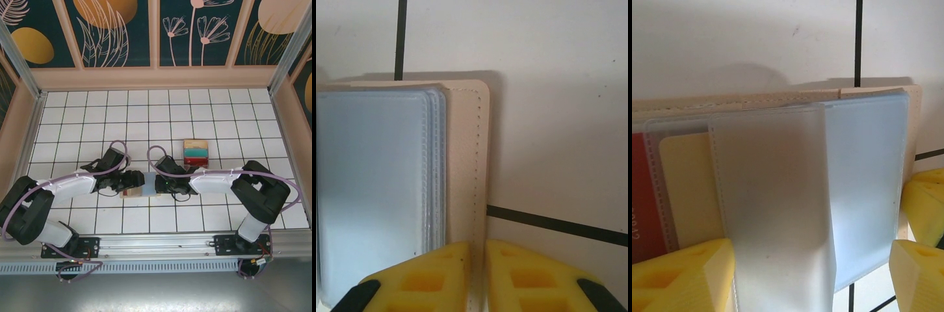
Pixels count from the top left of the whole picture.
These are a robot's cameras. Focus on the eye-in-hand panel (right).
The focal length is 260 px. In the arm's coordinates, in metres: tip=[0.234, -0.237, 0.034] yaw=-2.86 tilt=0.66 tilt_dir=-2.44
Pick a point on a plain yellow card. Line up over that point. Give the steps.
Plain yellow card: pixel (689, 188)
Where the gripper would land: (798, 240)
Error right in the picture: about -0.035 m
Error up in the picture: about 0.026 m
Picture right, in the arm's axes = (cos(yaw), sin(yaw)) = (cos(-2.86), sin(-2.86)) = (-0.961, -0.278)
Picture up, in the arm's axes = (-sin(yaw), cos(yaw)) = (0.278, -0.961)
Move = error right * picture right + error up * picture up = -0.035 * (-0.961, -0.278) + 0.026 * (0.278, -0.961) = (0.041, -0.015) m
Target = tip + move = (0.234, -0.237) + (0.041, -0.015) = (0.275, -0.252) m
Distance to move = sqrt(0.041^2 + (-0.015)^2) = 0.044 m
Lined up before moving (within 0.02 m)? 0.044 >= 0.02, so no
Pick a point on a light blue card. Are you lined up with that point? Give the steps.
Light blue card: pixel (867, 188)
Where the gripper would land: (798, 240)
Error right in the picture: about 0.045 m
Error up in the picture: about 0.011 m
Picture right, in the arm's axes = (cos(yaw), sin(yaw)) = (cos(-2.86), sin(-2.86)) = (-0.961, -0.278)
Picture up, in the arm's axes = (-sin(yaw), cos(yaw)) = (0.278, -0.961)
Move = error right * picture right + error up * picture up = 0.045 * (-0.961, -0.278) + 0.011 * (0.278, -0.961) = (-0.040, -0.023) m
Target = tip + move = (0.234, -0.237) + (-0.040, -0.023) = (0.194, -0.260) m
Distance to move = sqrt((-0.040)^2 + (-0.023)^2) = 0.046 m
Lined up (within 0.02 m)? 0.046 >= 0.02, so no
